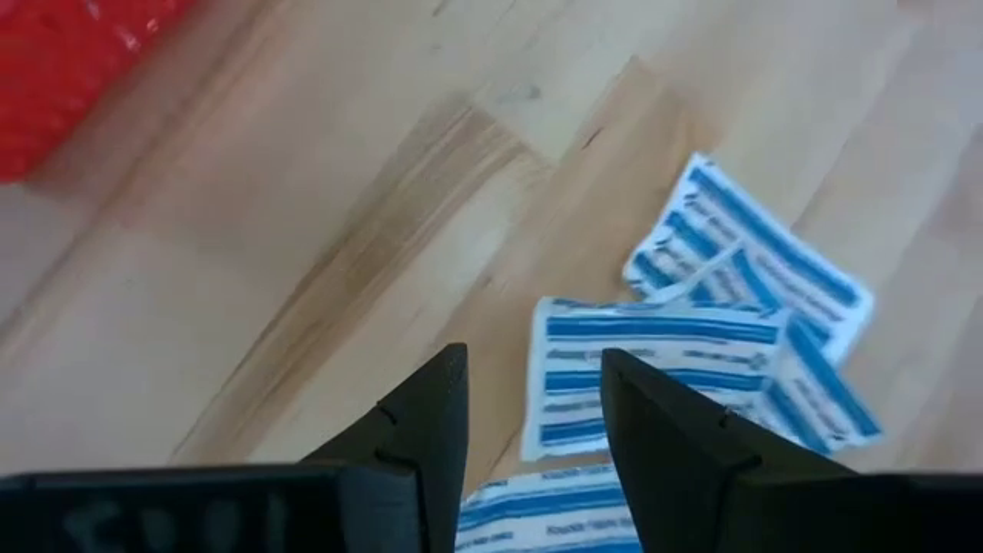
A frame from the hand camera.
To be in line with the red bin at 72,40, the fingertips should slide 11 centimetres left.
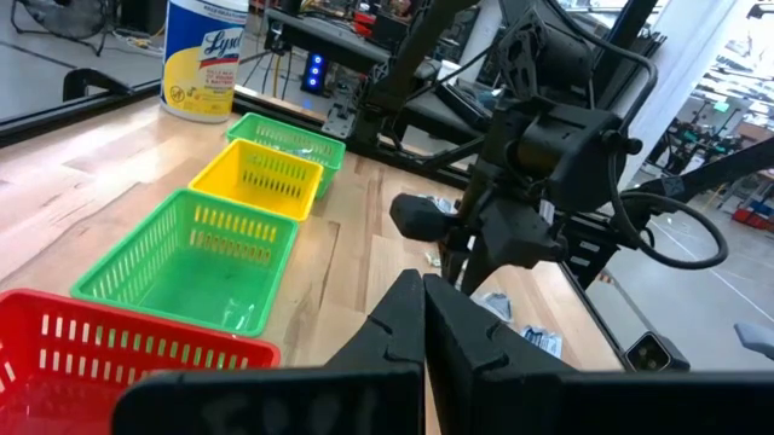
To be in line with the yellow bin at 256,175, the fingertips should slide 18 centimetres left.
